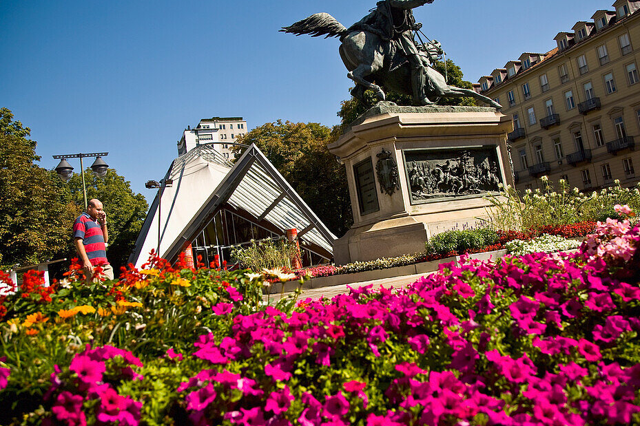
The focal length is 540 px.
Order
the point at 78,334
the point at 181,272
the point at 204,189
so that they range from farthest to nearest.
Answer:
the point at 204,189, the point at 181,272, the point at 78,334

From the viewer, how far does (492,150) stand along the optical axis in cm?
1273

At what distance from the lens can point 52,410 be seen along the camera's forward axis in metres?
2.25

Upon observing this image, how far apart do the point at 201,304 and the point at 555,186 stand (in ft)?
188

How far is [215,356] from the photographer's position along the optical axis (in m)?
2.66

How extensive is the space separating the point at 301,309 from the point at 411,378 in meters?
1.51

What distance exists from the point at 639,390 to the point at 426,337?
1.01m

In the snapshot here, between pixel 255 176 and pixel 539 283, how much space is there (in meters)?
22.4

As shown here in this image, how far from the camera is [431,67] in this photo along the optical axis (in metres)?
13.3

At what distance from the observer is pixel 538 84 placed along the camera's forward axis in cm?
5404

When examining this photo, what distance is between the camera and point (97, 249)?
7771 millimetres

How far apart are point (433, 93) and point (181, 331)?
11060 millimetres

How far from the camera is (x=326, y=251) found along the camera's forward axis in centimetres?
2803

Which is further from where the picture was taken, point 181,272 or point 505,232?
point 505,232

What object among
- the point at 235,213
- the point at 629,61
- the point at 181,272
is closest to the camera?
the point at 181,272

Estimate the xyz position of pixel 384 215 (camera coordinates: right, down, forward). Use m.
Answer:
(1.40, 0.04, 11.65)

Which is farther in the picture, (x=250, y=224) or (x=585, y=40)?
(x=585, y=40)

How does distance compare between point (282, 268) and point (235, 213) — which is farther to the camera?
point (235, 213)

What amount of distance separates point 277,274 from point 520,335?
181cm

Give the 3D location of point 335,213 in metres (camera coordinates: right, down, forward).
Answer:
(1.14, -0.01, 40.12)

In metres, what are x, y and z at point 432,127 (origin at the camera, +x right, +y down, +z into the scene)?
(2.50, -1.89, 11.83)

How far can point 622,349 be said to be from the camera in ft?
8.73

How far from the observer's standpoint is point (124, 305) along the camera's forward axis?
10.7 ft
